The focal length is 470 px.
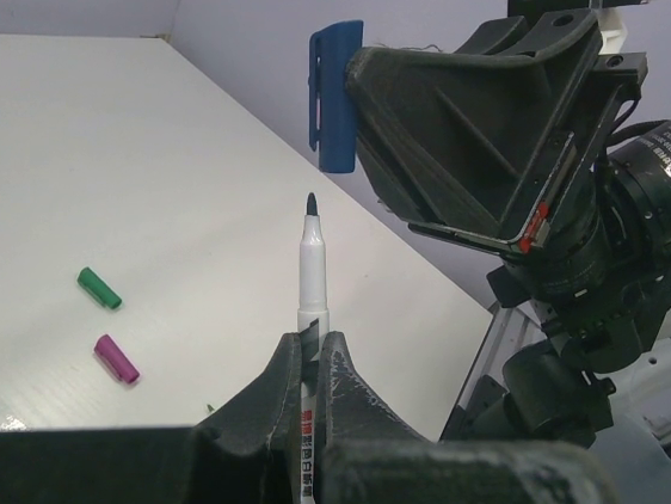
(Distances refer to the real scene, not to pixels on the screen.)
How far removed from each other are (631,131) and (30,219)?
18.03 inches

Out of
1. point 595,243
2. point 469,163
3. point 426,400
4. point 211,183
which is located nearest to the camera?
point 469,163

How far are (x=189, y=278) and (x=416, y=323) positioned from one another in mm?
278

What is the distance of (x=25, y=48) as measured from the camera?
0.59 metres

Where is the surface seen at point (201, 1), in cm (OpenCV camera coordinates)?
(-22.7, -42.2, 79.1)

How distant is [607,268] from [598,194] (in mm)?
44

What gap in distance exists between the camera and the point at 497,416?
1.400 feet

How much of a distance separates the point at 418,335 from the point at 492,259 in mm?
212

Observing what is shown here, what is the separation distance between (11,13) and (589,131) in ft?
2.38

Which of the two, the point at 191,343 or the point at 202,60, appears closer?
the point at 191,343

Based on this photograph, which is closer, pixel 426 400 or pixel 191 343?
pixel 191 343

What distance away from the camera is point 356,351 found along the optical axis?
1.590 feet

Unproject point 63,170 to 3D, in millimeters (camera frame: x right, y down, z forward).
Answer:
(-274, -82, 470)

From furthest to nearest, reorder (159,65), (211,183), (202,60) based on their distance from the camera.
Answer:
(202,60) > (159,65) > (211,183)

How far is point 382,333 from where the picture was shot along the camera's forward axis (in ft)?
1.73

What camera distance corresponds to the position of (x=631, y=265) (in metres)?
0.26

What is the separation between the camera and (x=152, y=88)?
66.7 cm

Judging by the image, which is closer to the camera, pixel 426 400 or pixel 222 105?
pixel 426 400

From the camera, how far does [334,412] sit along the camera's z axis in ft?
0.27

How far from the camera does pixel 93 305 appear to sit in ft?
1.24

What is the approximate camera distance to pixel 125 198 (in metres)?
0.48

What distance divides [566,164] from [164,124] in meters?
0.56

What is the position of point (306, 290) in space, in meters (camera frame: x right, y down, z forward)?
(-0.009, 0.012, 0.141)
